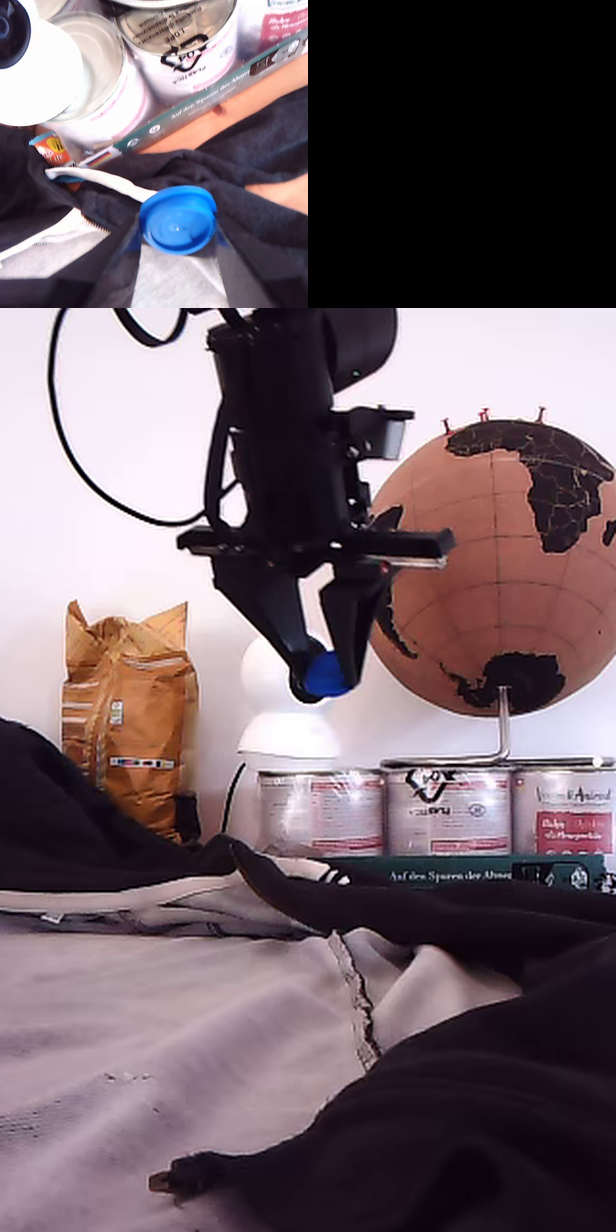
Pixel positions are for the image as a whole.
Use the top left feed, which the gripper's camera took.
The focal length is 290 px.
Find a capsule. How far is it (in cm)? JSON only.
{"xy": [178, 219], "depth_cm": 11.3}
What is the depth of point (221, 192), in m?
0.262
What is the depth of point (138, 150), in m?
0.315
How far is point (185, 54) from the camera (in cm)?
21.6
